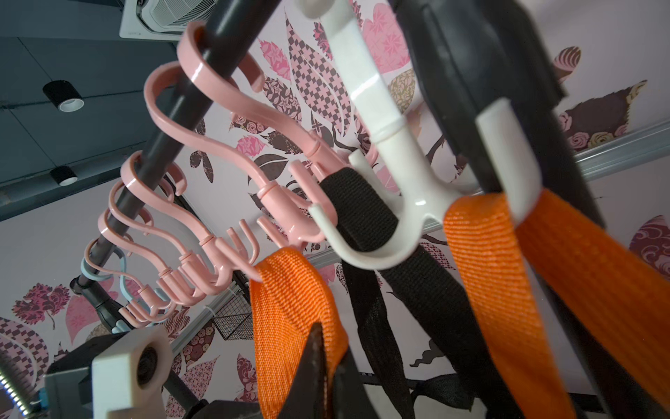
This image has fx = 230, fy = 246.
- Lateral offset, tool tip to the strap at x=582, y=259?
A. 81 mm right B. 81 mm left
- A. 81 mm right
